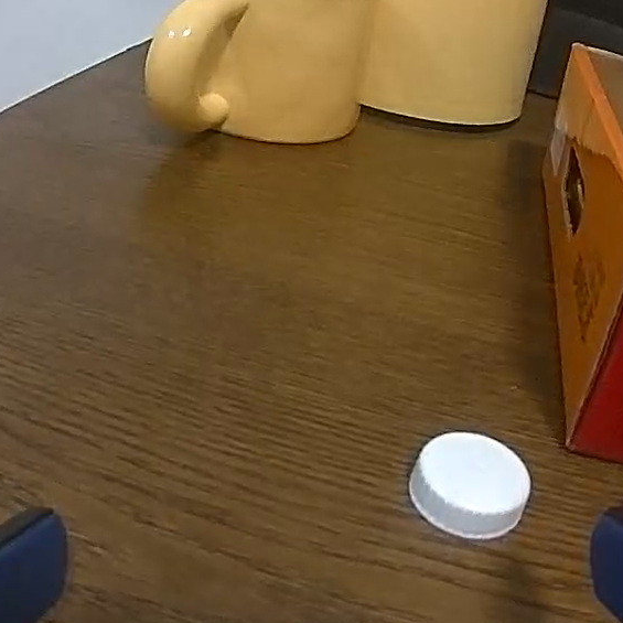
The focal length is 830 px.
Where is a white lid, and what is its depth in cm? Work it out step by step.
Pixel: (470, 484)
Edge pixels: (415, 467), (526, 504)
Size in the image = sqrt((526 - 415)^2 + (504 - 467)^2) = 117 px
Actual size: about 2.9 cm
Distance from the camera = focal length * actual size / size in the image = 830 * 2.9 / 117 = 20.6 cm
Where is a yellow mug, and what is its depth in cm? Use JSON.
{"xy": [261, 46], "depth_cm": 36.2}
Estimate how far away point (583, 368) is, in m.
0.228
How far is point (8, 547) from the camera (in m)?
0.113
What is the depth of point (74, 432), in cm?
20.3
